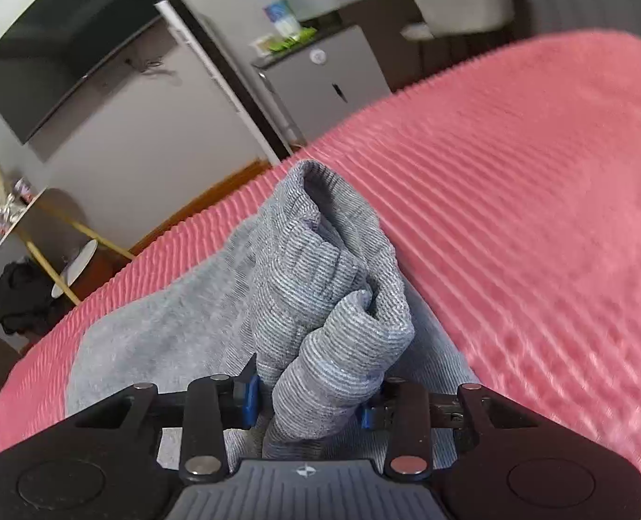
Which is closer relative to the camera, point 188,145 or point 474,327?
point 474,327

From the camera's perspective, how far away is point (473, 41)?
1170mm

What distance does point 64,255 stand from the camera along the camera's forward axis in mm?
1619

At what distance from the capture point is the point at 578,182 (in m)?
0.22

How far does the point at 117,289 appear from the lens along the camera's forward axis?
0.43 m

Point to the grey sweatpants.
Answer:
(331,283)

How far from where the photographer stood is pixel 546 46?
1.182ft

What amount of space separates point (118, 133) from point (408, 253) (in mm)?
1712

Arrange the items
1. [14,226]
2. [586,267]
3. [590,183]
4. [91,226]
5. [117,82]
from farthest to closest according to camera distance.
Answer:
[91,226]
[117,82]
[14,226]
[590,183]
[586,267]

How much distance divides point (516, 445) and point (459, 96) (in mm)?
426

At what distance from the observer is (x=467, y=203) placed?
0.26 meters

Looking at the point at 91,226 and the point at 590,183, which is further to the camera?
the point at 91,226

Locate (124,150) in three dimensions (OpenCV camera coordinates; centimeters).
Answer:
(-98.0, -56.8, 150.1)

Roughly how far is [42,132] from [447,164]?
6.224 feet

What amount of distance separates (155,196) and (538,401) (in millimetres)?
1881

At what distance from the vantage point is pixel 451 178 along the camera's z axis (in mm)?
286

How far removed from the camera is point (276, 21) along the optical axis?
125.1 centimetres

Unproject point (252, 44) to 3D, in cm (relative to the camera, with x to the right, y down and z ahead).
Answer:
(-27.9, -93.9, 128.3)
